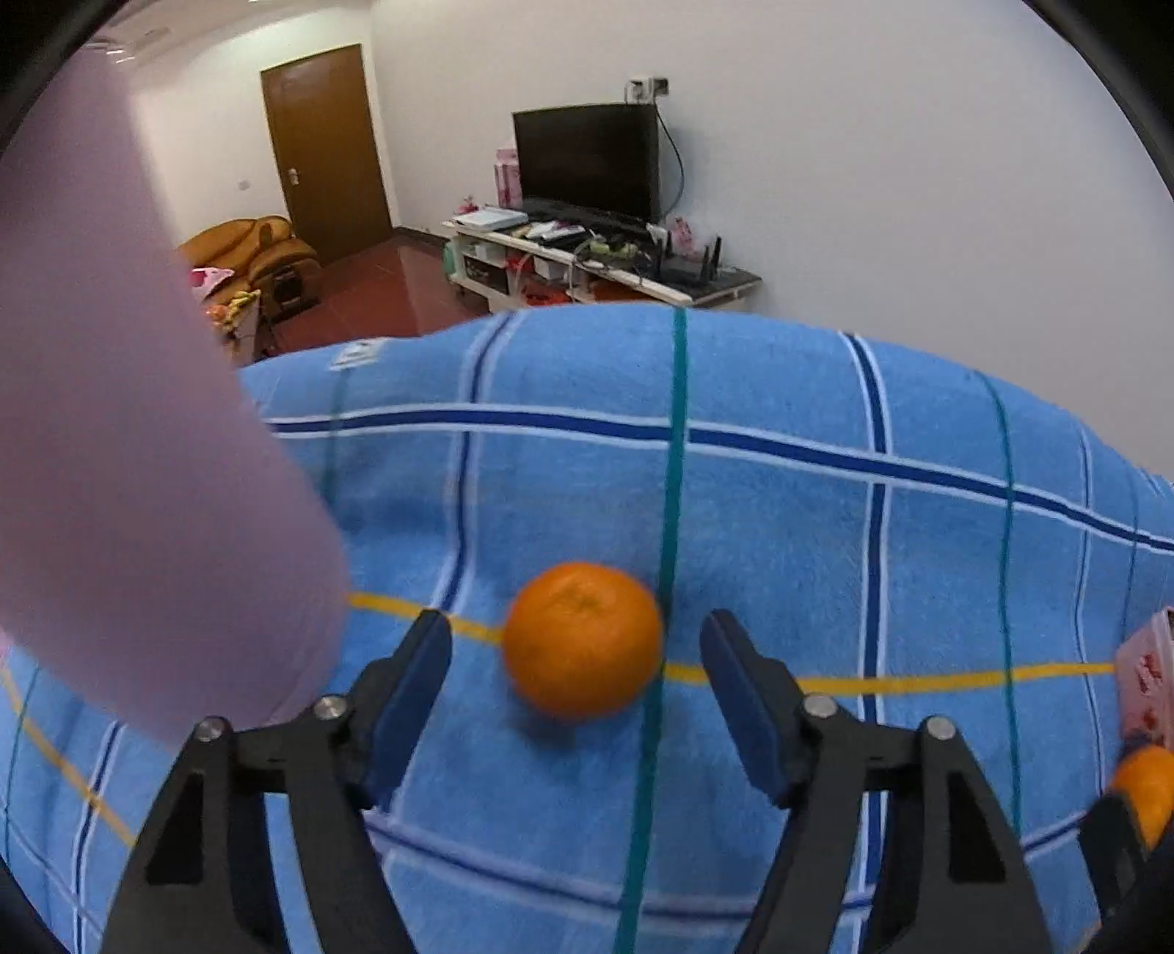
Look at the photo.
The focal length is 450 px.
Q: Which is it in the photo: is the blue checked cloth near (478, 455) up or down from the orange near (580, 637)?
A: up
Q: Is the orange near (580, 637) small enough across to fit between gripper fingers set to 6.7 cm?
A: yep
